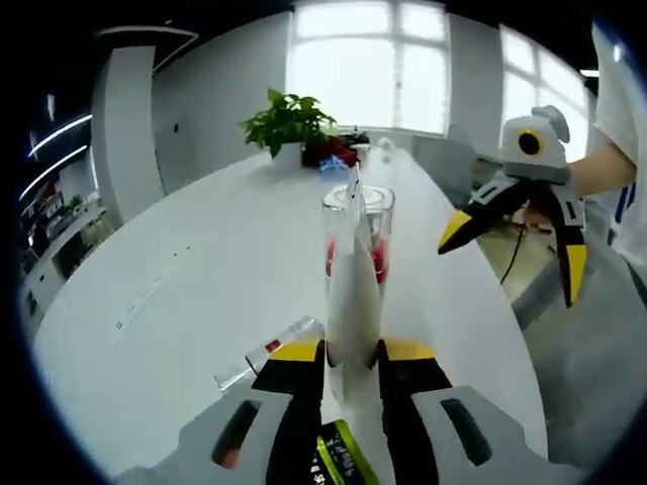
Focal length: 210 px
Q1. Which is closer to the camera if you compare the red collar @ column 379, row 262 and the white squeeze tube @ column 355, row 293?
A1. white squeeze tube

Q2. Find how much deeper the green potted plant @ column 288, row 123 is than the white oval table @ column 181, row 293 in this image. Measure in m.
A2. 0.415

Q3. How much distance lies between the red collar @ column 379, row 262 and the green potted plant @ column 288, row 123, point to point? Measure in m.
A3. 0.756

